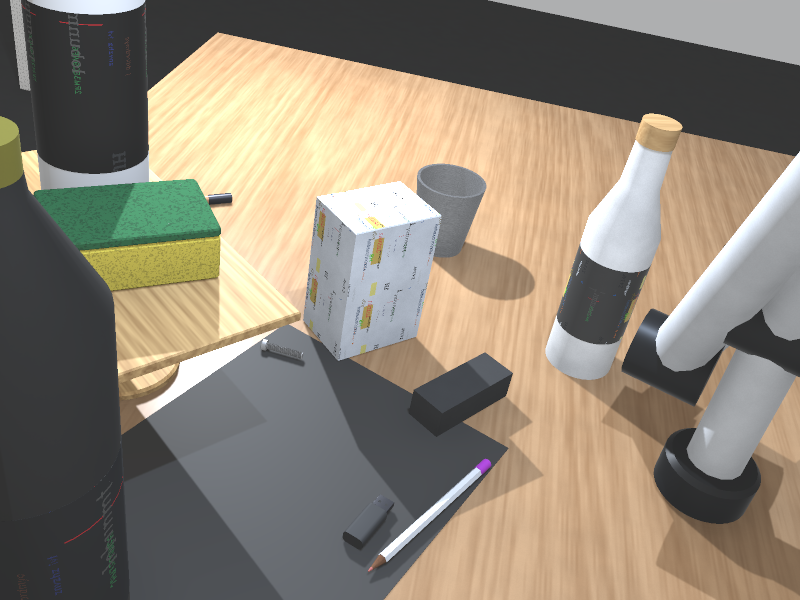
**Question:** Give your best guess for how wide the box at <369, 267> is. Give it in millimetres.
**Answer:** Somewhere near 100 mm.

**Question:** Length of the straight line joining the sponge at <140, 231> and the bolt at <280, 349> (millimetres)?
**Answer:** Best guess: 198 mm.

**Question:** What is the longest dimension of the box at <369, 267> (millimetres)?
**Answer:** I'd say 142 mm.

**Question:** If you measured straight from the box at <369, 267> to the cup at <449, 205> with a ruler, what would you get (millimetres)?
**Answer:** Somewhere around 185 mm.

